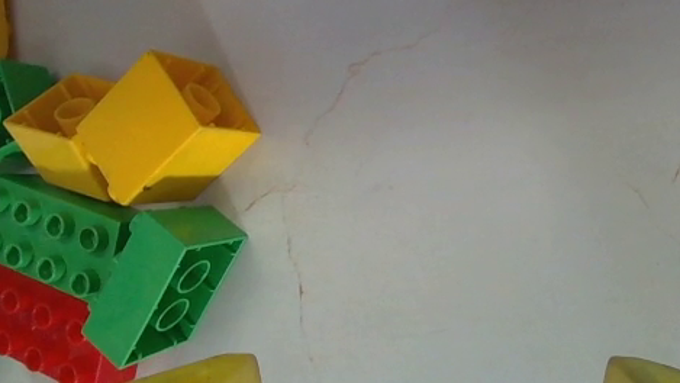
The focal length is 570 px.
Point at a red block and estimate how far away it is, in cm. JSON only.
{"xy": [29, 321], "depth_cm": 20.3}
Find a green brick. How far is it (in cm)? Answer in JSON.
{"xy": [177, 256], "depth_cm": 16.9}
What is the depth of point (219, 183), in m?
0.202
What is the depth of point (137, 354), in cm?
18.3
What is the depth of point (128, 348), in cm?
17.6
